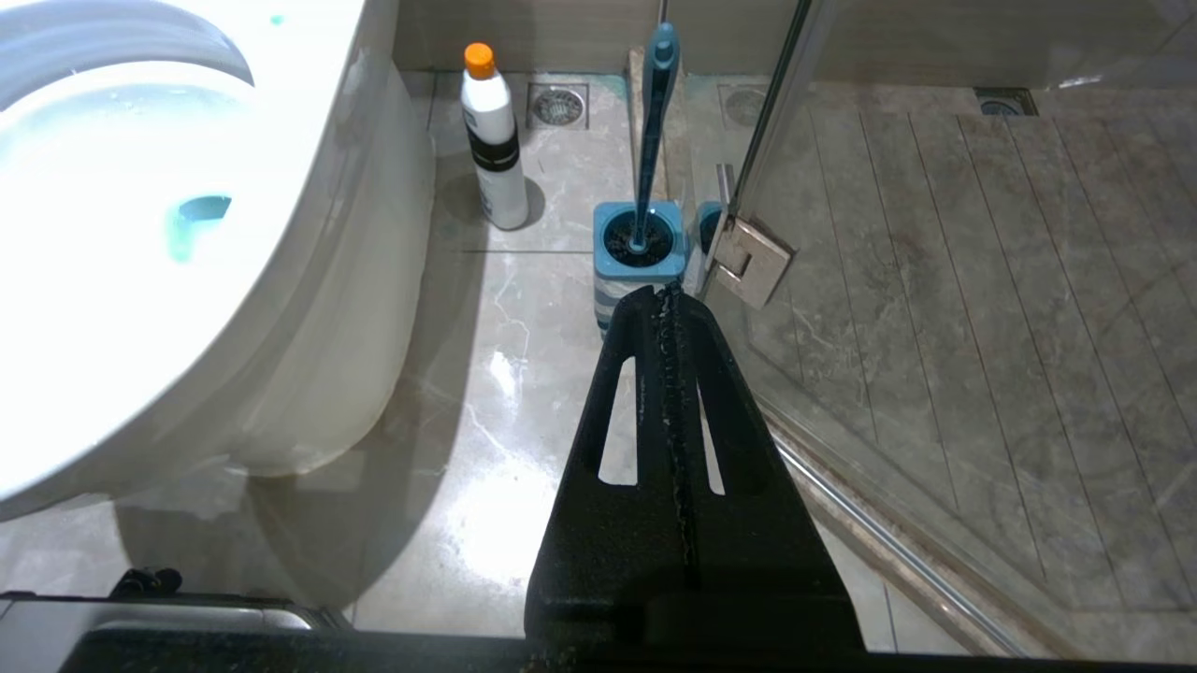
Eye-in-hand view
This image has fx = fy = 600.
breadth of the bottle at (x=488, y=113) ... 0.06 m
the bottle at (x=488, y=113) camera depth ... 0.66 m
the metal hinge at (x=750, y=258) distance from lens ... 0.49 m
